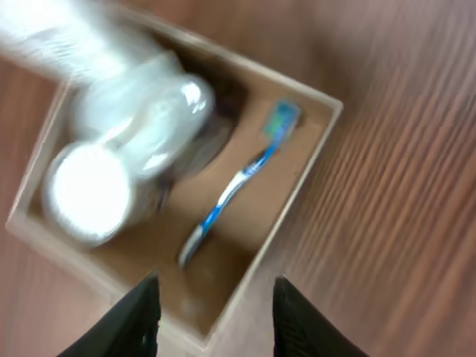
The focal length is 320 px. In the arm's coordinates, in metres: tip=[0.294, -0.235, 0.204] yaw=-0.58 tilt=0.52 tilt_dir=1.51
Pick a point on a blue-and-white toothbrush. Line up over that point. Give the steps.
Blue-and-white toothbrush: at (284, 117)
Spot straight below the gripper: (278, 216)
Offset right in the picture ≈ 0.004 m
Offset up in the picture ≈ 0.089 m
Picture right, in the arm's axes = (cos(yaw), sin(yaw)) = (cos(-0.58), sin(-0.58)) = (0.836, -0.548)
Picture up, in the arm's axes = (-sin(yaw), cos(yaw)) = (0.548, 0.836)
Move = offset right × picture right + offset up × picture up = 0.004 × (0.836, -0.548) + 0.089 × (0.548, 0.836) = (0.052, 0.072) m
New position = tip + move = (0.294, -0.235) + (0.052, 0.072) = (0.346, -0.163) m
Distance to move = √(0.052² + 0.072²) = 0.089 m
Already lined up (within 0.02 m)? 0.089 ≥ 0.02, so no
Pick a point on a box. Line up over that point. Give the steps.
Box: at (202, 289)
Spot straight below the gripper: (278, 216)
Offset right in the picture ≈ -0.075 m
Offset up in the picture ≈ -0.077 m
Picture right, in the arm's axes = (cos(yaw), sin(yaw)) = (cos(-0.58), sin(-0.58)) = (0.836, -0.548)
Picture up, in the arm's axes = (-sin(yaw), cos(yaw)) = (0.548, 0.836)
Move = offset right × picture right + offset up × picture up = -0.075 × (0.836, -0.548) + (-0.077) × (0.548, 0.836) = (-0.105, -0.023) m
New position = tip + move = (0.294, -0.235) + (-0.105, -0.023) = (0.189, -0.258) m
Distance to move = √((-0.105)² + (-0.023)²) = 0.107 m
Already lined up (within 0.02 m)? 0.107 ≥ 0.02, so no
